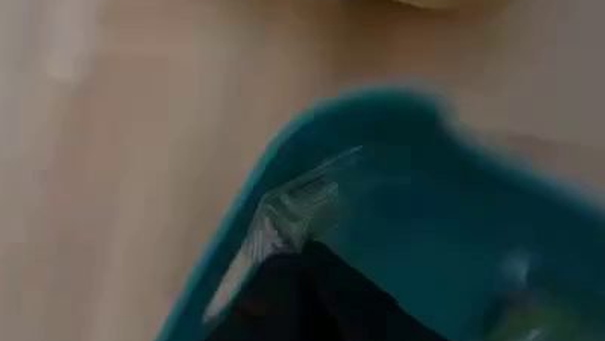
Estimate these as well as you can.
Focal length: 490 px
Figure out whether the spot at <35, 188> or the spot at <438, 311> is nearer the camera.
the spot at <438, 311>
Figure out whether the spot at <516, 312> or the spot at <167, 278> is nearer the camera.
the spot at <516, 312>
Figure out whether the spot at <37, 259> or the teal tray at <423, 237> is nearer the camera.
the teal tray at <423, 237>
From where this photo was taken, how far away is the spot at <532, 315> in cm?
about 13.8 centimeters
How far from the teal tray at <423, 237> is the spot at <35, 188> in cm?
about 14.5 centimeters
